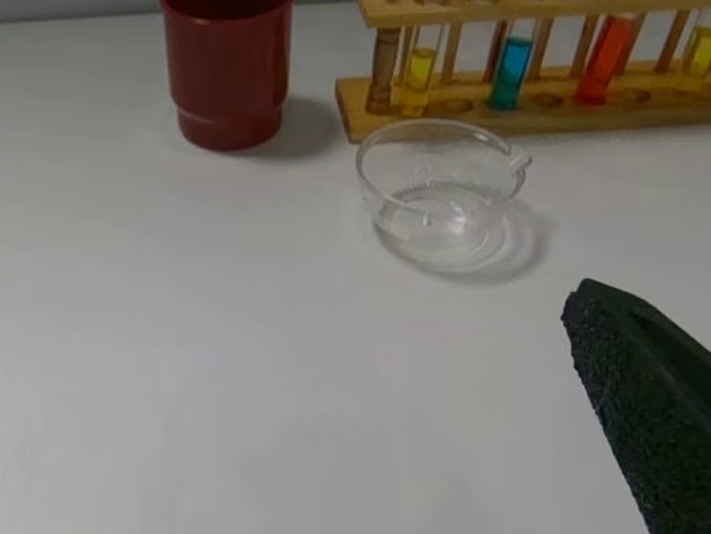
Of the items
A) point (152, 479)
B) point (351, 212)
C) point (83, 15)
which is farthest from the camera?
point (83, 15)

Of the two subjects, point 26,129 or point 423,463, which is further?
point 26,129

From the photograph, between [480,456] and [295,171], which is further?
[295,171]

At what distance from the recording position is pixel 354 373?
0.387 metres

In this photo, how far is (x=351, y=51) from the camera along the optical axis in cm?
62.9

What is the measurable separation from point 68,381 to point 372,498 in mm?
153

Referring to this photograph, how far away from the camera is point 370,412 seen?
370 millimetres

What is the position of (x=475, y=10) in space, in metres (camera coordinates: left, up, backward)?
(-0.065, 0.146, -0.493)

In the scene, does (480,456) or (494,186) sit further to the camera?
(494,186)

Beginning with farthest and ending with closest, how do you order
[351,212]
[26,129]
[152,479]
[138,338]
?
[26,129]
[351,212]
[138,338]
[152,479]

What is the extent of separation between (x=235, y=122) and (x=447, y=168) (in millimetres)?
133

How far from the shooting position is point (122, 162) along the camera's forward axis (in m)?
0.505

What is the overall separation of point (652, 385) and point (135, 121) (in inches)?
18.97

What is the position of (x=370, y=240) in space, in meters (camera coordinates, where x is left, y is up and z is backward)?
(-0.006, 0.014, -0.461)

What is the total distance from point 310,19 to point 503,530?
1.535 feet

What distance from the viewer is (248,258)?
1.456 ft

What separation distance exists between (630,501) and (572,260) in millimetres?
149

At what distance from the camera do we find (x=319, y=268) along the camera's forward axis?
44.1 centimetres

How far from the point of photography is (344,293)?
0.428 m

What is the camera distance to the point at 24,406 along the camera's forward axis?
353 millimetres

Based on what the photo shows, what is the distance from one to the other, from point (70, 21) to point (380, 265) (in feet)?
1.256

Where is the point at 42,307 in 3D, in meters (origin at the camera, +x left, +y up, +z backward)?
(0.165, -0.021, -0.402)

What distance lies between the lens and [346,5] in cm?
69.9
